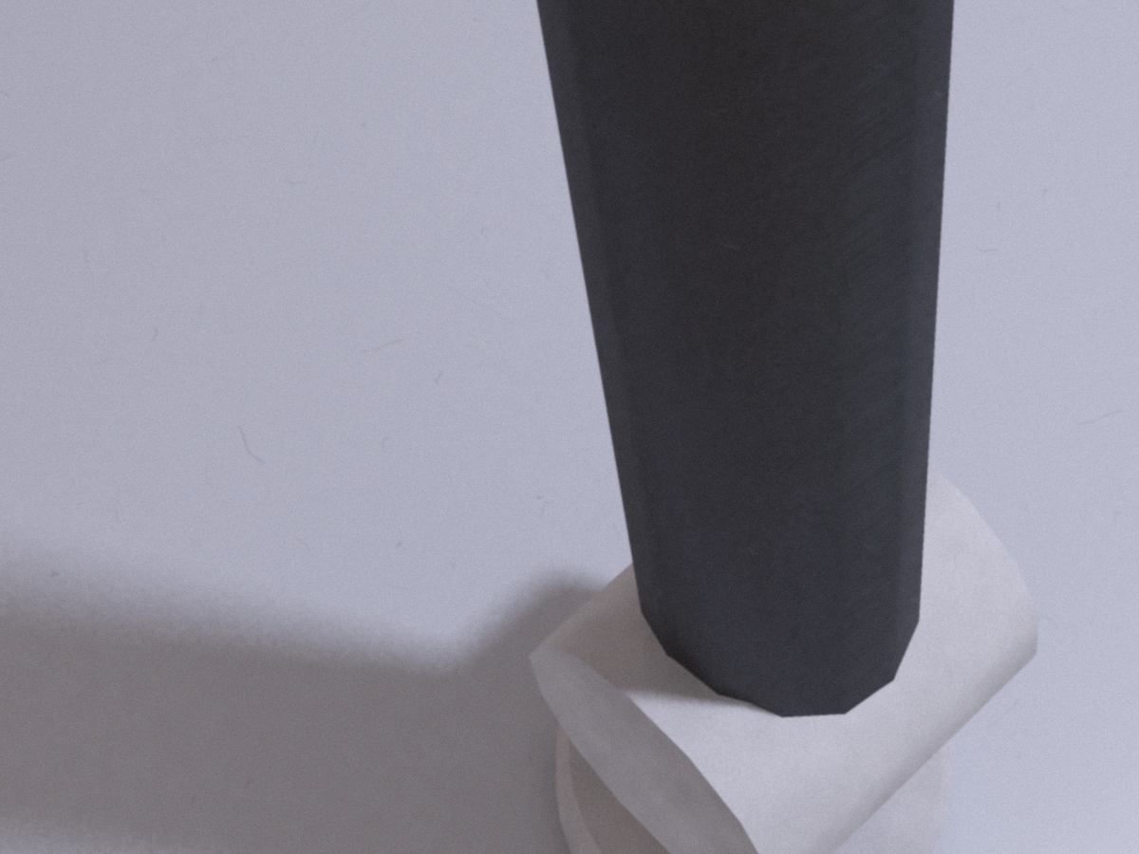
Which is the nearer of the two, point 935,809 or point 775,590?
point 775,590

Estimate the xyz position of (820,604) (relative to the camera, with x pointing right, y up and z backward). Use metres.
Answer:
(0.058, -0.041, -0.506)

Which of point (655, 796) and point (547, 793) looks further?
point (547, 793)

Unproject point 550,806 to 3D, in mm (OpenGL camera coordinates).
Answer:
(-6, -122, -711)

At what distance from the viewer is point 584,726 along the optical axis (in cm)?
60.7

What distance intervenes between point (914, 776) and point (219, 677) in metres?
0.228

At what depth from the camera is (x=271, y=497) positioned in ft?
2.483

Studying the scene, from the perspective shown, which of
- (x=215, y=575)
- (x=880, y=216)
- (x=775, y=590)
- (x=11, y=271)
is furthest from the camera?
(x=11, y=271)

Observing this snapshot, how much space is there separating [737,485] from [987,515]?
0.316 m

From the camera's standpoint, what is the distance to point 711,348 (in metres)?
0.420

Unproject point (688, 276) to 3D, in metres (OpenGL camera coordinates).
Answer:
(0.022, 0.027, -0.401)

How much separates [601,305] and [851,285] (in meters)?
0.057

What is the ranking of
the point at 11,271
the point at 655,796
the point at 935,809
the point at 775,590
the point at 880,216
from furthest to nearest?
1. the point at 11,271
2. the point at 935,809
3. the point at 655,796
4. the point at 775,590
5. the point at 880,216

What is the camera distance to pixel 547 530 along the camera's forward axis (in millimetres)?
753

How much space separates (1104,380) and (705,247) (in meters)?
0.421

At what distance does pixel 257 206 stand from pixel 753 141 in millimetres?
466

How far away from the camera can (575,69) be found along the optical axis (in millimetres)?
371

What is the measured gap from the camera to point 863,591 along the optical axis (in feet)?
1.673

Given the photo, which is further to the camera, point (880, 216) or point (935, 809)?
point (935, 809)

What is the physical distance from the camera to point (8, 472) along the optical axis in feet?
2.493

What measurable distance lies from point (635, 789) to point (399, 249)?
0.264m

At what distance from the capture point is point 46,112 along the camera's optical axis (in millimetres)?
823

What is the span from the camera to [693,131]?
0.366m
